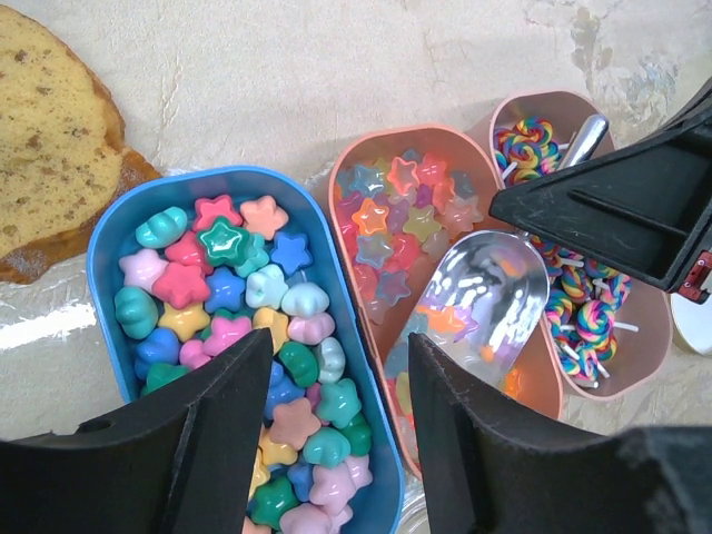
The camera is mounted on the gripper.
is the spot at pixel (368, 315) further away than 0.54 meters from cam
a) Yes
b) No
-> b
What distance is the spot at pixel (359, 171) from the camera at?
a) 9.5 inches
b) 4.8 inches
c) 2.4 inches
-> a
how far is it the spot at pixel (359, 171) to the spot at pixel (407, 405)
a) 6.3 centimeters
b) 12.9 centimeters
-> b
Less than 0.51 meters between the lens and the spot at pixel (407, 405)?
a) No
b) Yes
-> b
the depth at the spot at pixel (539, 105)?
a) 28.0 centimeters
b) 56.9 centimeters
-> a
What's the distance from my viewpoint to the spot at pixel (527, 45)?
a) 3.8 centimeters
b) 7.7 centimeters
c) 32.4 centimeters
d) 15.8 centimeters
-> c
